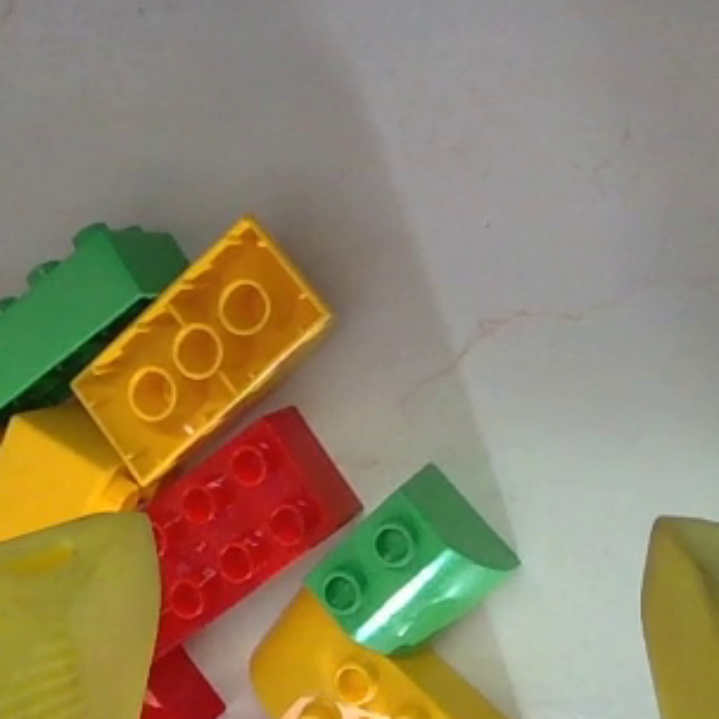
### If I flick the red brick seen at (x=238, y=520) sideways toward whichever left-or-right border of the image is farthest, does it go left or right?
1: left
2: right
2

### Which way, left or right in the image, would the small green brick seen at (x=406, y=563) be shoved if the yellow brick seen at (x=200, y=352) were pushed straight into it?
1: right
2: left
1

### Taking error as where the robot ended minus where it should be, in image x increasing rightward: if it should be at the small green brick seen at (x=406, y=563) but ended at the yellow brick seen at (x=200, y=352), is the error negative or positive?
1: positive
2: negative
2

